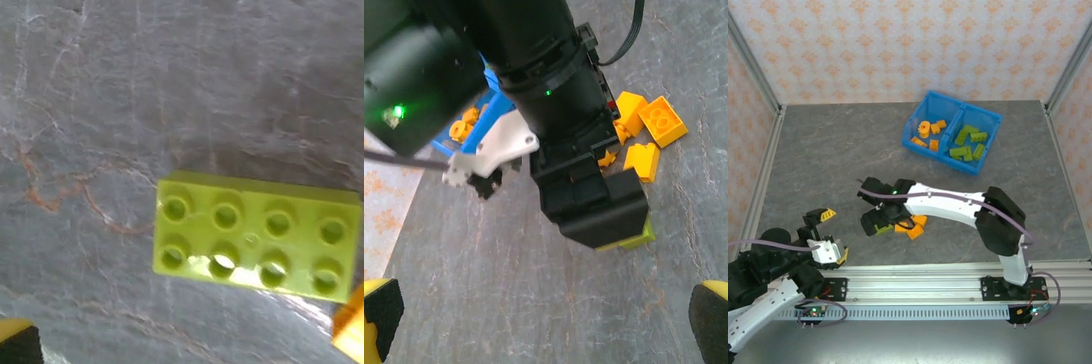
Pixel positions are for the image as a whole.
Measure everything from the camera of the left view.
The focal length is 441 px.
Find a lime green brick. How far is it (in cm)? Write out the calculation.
Position in the image: (256, 236)
Opposite edges: (155, 224), (357, 248)
Size in pixels = sqrt((357 - 155)^2 + (248 - 224)^2) = 203 px
Actual size: about 6.3 cm
Distance = focal length * actual size / size in pixels = 441 * 6.3 / 203 = 13.7 cm
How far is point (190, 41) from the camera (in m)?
0.148
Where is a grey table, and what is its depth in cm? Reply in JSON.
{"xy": [217, 32], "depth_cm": 14.6}
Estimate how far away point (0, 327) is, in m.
0.084
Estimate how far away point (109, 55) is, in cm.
15.4
